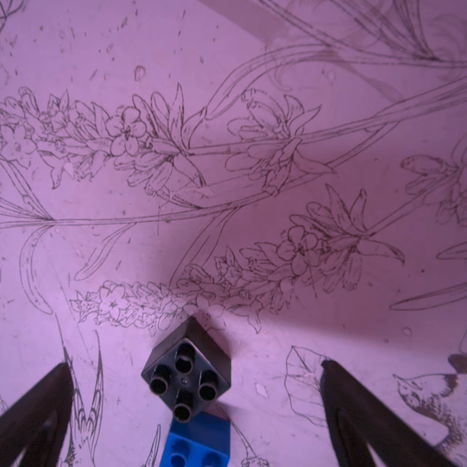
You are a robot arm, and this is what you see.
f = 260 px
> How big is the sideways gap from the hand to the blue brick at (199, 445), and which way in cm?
right 0.1
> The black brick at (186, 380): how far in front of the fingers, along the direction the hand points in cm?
1.9
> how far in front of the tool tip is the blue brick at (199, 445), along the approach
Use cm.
0.8
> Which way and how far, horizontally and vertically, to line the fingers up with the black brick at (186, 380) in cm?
left 0.5 / down 2.8
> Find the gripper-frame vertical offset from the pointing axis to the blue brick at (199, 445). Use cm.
down 5.9
